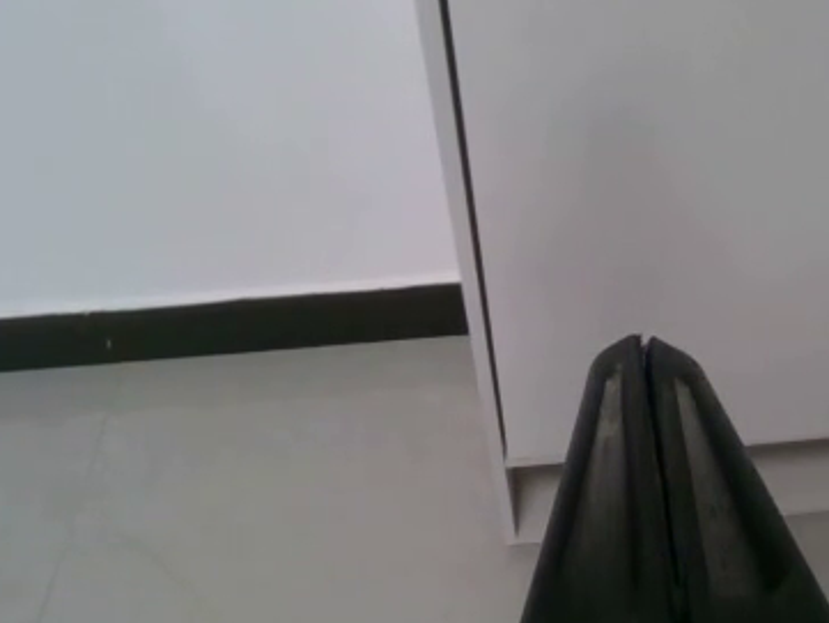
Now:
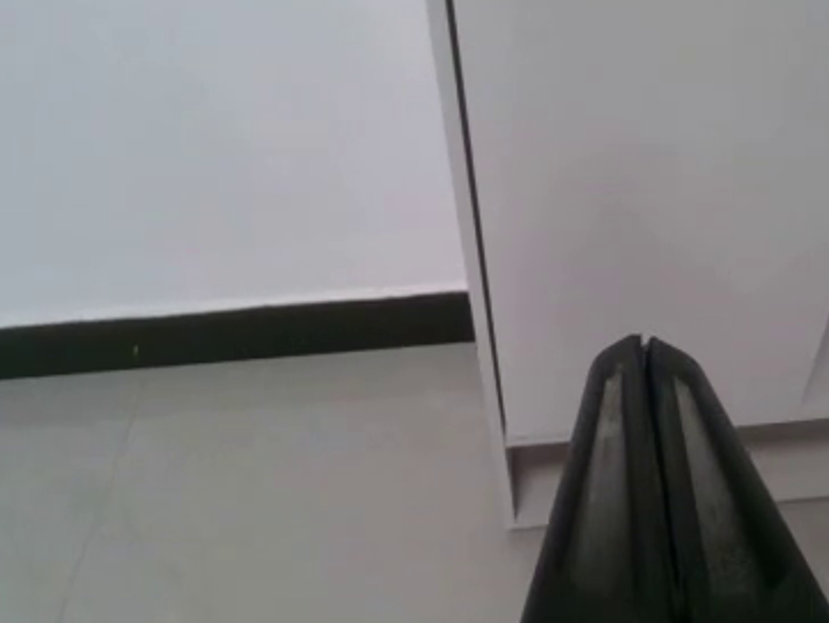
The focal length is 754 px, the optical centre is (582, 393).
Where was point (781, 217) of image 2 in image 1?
[820, 233]
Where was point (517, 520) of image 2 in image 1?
[518, 537]
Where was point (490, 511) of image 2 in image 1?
[487, 518]
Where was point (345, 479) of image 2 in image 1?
[335, 487]
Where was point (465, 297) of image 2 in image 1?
[460, 294]
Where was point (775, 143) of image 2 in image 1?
[818, 154]
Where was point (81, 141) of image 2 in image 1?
[36, 122]
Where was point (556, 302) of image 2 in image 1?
[565, 323]
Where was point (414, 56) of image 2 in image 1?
[404, 30]
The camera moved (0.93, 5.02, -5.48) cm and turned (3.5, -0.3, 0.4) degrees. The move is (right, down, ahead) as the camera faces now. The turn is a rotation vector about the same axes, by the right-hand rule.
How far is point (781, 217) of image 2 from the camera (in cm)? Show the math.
Same point in image 1: (820, 233)
Lens distortion: small
With the camera's turn undone = (820, 233) rotated by (-3.5, 0.3, -0.4) degrees = (821, 279)
Shift in y = 279 - 217 = 62 px
Pixels from centre = 279 - 393 = -114 px
Depth = (focal length × move down - pixels from centre × move ahead) / shift = (754 × 5.02 - (-114) × (-5.48)) / 62 = (3785.08 - 624.72) / 62 = 3160.36 / 62 = 51.0 cm
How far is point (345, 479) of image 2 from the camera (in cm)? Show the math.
Same point in image 1: (335, 487)
Lens distortion: small
With the camera's turn undone = (335, 487) rotated by (-3.5, 0.3, -0.4) degrees = (338, 536)
Shift in y = 536 - 479 = 57 px
Pixels from centre = 536 - 393 = 143 px
Depth = (focal length × move down - pixels from centre × move ahead) / shift = (754 × 5.02 - 143 × (-5.48)) / 57 = (3785.08 - (-783.64)) / 57 = 4568.72 / 57 = 80.2 cm
